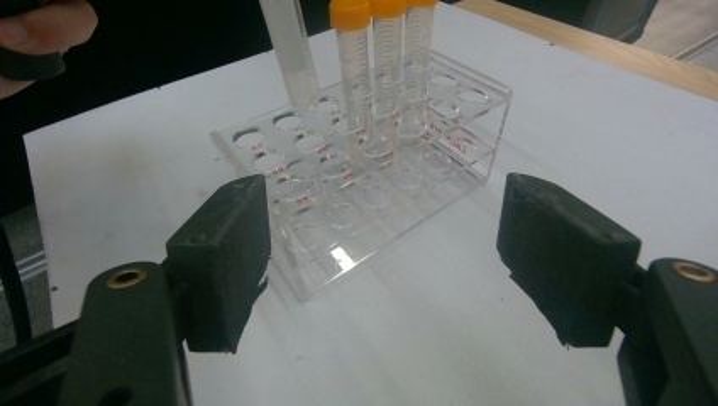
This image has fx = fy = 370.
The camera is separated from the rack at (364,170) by 17.8 centimeters.
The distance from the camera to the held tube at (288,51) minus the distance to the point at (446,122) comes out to -4.4 centimeters.
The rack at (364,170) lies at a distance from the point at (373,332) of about 8.5 centimeters.
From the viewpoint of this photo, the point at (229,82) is 38.1 centimeters away.
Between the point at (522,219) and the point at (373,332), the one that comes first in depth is the point at (522,219).
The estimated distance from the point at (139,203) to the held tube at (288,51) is 18.5 centimeters.
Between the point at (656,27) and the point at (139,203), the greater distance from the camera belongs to the point at (656,27).
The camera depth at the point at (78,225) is 25.7 centimeters.
